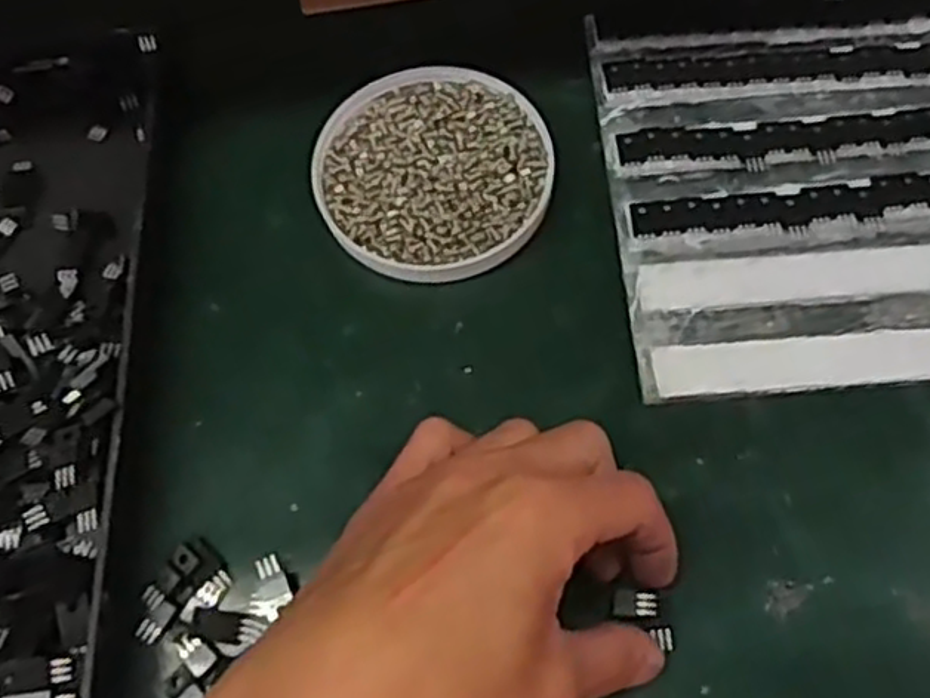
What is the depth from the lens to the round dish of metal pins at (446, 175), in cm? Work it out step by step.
Opposite edges: (310, 175), (554, 175)
Real span across the view ~ 10.3 cm
Span in the image = 554 - 310 = 244 px
Focal length ~ 930 px
Depth = focal length * real span / span in the image = 930 * 10.3 / 244 = 39.3 cm
